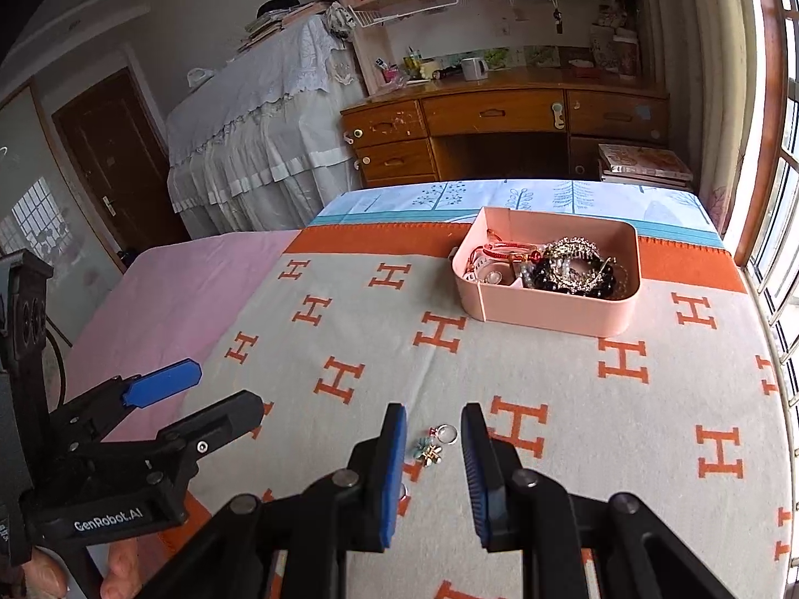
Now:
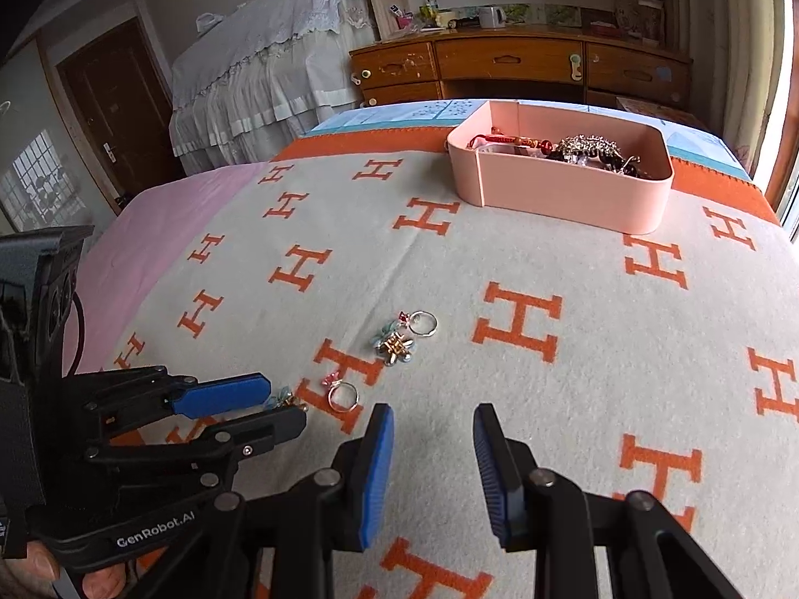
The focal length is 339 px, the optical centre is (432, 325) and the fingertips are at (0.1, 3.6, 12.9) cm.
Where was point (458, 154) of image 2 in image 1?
[463, 283]
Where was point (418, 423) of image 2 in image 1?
[451, 506]
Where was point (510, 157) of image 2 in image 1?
[506, 287]
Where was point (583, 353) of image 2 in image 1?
[562, 449]
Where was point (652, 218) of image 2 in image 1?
[624, 321]
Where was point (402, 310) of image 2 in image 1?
[431, 426]
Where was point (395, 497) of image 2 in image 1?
[440, 555]
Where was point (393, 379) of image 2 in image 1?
[430, 477]
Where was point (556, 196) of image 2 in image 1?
[544, 314]
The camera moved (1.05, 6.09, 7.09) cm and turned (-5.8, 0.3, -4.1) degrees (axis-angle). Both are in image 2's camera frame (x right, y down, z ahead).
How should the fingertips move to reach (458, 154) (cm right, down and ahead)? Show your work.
In image 1: (463, 283)
Lens distortion: too large to triangulate
Depth ≈ 22.9 cm
Right of the camera ≈ 1.9 cm
Down from the camera ≈ -12.8 cm
Offset = (right, down, depth) - fingertips = (1.9, -12.8, 22.9) - (0.1, 3.6, 12.9) = (1.8, -16.4, 10.0) cm
Between the fingers? no
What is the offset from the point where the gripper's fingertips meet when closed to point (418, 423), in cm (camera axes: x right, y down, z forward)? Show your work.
In image 1: (451, 506)
Lens distortion: too large to triangulate
Depth ≈ 16.0 cm
Right of the camera ≈ -0.7 cm
Down from the camera ≈ 4.8 cm
Offset = (right, down, depth) - fingertips = (-0.7, 4.8, 16.0) - (0.1, 3.6, 12.9) = (-0.8, 1.2, 3.1) cm
Between the fingers? no
